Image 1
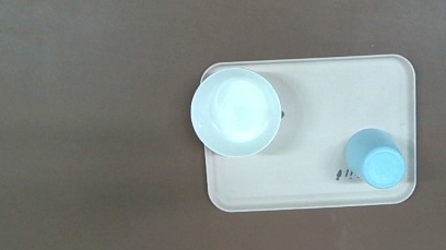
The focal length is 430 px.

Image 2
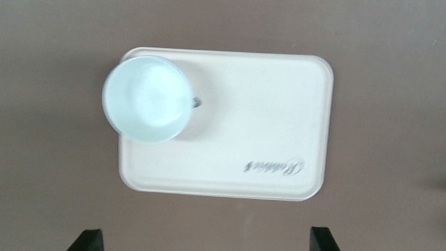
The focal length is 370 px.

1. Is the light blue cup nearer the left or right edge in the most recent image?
left
